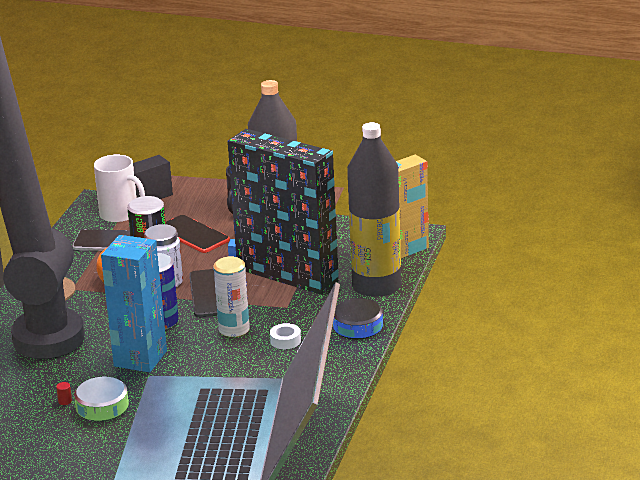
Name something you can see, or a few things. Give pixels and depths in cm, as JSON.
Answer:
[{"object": "mug", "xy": [115, 186], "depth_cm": 353.3}]

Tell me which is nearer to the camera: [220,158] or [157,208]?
[157,208]

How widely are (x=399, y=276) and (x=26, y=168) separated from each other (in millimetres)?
698

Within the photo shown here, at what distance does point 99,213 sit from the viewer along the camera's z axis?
3591mm

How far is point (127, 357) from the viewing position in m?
3.103

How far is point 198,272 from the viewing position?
337.0 centimetres

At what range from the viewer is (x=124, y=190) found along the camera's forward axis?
3.543 metres

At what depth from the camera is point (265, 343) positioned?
10.389ft

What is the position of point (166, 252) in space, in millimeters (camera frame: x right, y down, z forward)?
(-271, 22, 3293)

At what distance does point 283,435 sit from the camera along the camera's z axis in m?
2.776

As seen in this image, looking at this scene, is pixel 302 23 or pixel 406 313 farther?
pixel 302 23

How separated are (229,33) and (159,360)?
2.996m

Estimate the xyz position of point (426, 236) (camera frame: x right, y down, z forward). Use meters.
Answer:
(0.195, -0.006, 3.413)

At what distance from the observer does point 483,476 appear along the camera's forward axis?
12.707ft

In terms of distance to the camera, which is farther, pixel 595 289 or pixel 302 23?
pixel 302 23

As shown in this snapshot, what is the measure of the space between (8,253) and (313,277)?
1.698 m

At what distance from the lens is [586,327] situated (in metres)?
4.361

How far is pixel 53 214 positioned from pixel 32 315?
1.852m
